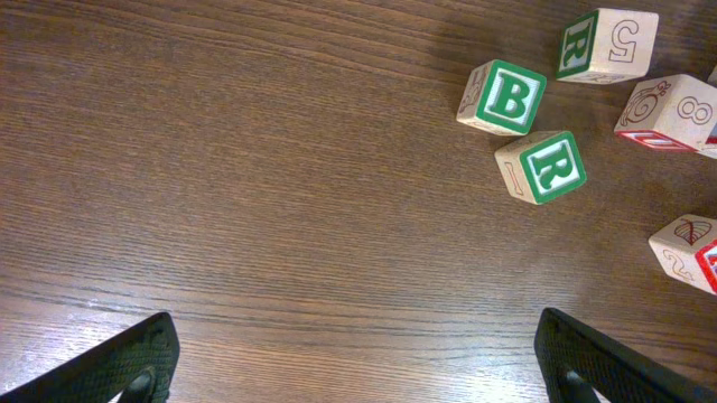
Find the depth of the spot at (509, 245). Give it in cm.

22.5 cm.

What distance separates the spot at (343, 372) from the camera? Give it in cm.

23.5 cm.

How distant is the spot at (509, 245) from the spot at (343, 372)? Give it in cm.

13.3 cm.

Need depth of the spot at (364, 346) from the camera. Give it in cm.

23.2 cm.

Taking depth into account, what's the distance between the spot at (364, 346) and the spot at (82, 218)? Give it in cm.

18.7 cm.

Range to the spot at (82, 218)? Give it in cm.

21.1 cm.

